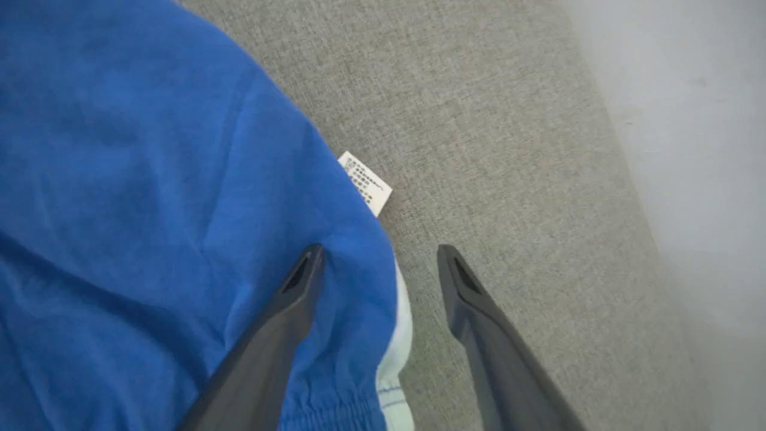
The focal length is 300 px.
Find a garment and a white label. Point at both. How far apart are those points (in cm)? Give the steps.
Garment: at (149, 210), depth ≈ 9.8 cm
White label: at (365, 183), depth ≈ 12.9 cm
Difference in the image plane ≈ 7.3 cm
Depth difference = 12.9 - 9.8 = 3.1 cm
Distance = sqrt(difference in the image plane^2 + depth difference^2) = sqrt(7.3^2 + 3.1^2) = 7.9 cm
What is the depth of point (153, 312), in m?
0.098
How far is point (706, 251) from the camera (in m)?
0.242
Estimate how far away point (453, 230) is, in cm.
14.5
